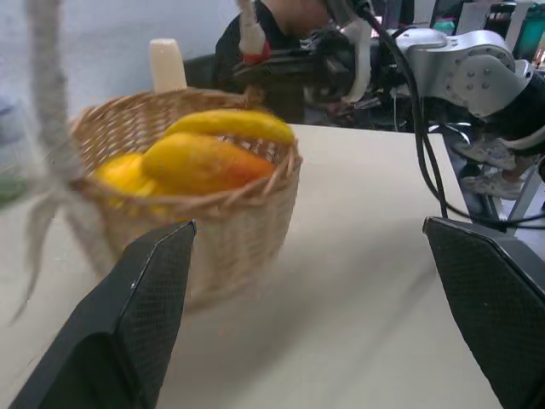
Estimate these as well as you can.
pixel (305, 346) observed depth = 11.4 in.
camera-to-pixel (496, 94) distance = 11.3 in.
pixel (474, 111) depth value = 12.0 in.
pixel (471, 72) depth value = 11.2 in.
